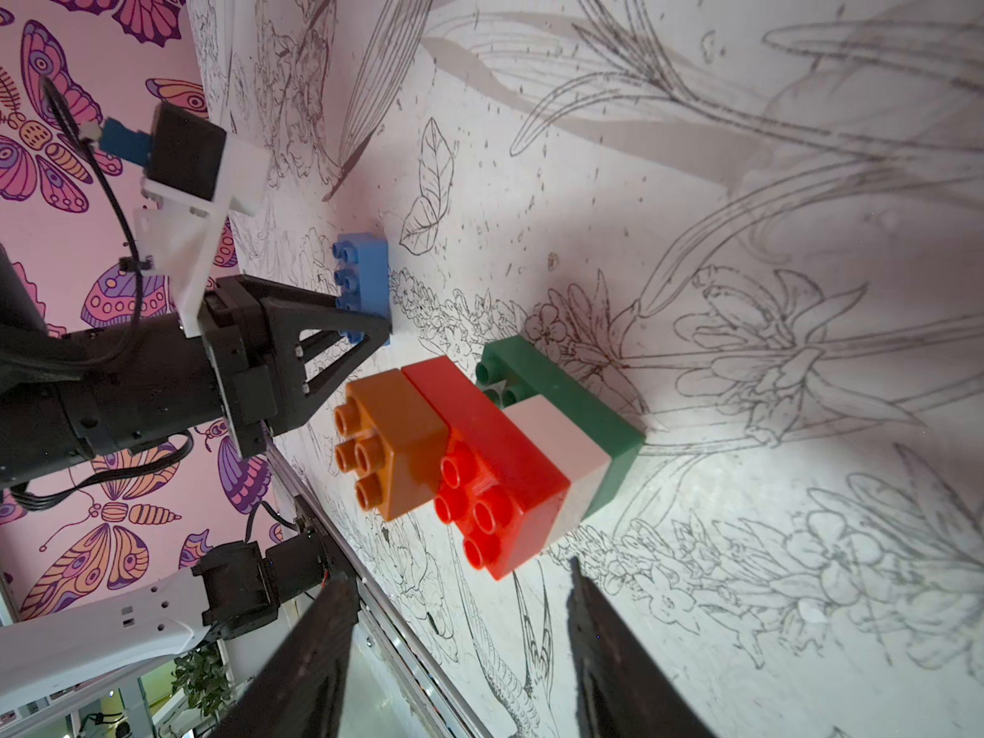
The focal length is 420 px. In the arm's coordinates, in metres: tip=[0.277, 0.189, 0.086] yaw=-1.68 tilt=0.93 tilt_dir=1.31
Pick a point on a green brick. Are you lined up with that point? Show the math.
Green brick: at (514, 365)
Where the gripper would land if lowered vertically: (651, 476)
Error right in the image ≈ -0.050 m
Error up in the image ≈ 0.026 m
Image right, in the arm's axes = (cos(yaw), sin(yaw)) = (cos(-1.68), sin(-1.68)) = (-0.109, -0.994)
Image up, in the arm's axes = (-sin(yaw), cos(yaw)) = (0.994, -0.109)
Move = error right × image right + error up × image up = -0.050 × (-0.109, -0.994) + 0.026 × (0.994, -0.109) = (0.031, 0.047) m
New position = tip + move = (0.277, 0.189) + (0.031, 0.047) = (0.308, 0.236) m
Length of the move = √(0.031² + 0.047²) = 0.056 m
Lined up (within 0.02 m)? 0.056 ≥ 0.02, so no
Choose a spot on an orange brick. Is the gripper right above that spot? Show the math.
Orange brick: at (394, 445)
Where the gripper would land if lowered vertically: (651, 476)
Error right in the image ≈ -0.035 m
Error up in the image ≈ 0.019 m
Image right, in the arm's axes = (cos(yaw), sin(yaw)) = (cos(-1.68), sin(-1.68)) = (-0.109, -0.994)
Image up, in the arm's axes = (-sin(yaw), cos(yaw)) = (0.994, -0.109)
Move = error right × image right + error up × image up = -0.035 × (-0.109, -0.994) + 0.019 × (0.994, -0.109) = (0.023, 0.033) m
New position = tip + move = (0.277, 0.189) + (0.023, 0.033) = (0.300, 0.222) m
Length of the move = √(0.023² + 0.033²) = 0.040 m
Lined up (within 0.02 m)? 0.040 ≥ 0.02, so no
